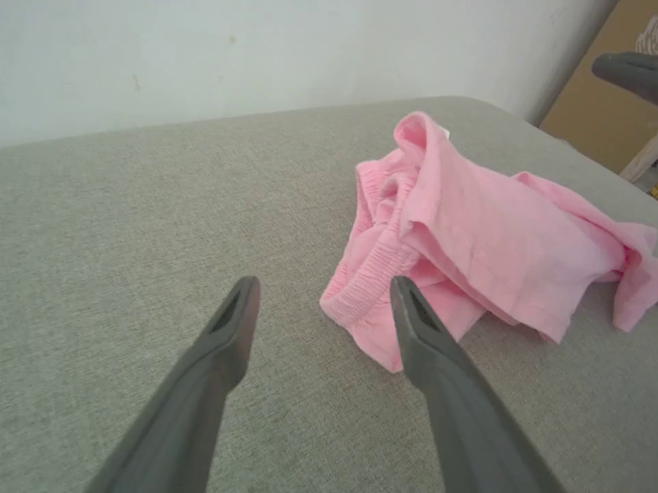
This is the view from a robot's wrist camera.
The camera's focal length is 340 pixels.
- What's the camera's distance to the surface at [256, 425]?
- Somewhere near 16 centimeters.
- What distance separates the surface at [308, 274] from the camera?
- Its depth is about 22 centimeters.
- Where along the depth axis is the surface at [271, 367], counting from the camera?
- That's 17 centimeters.
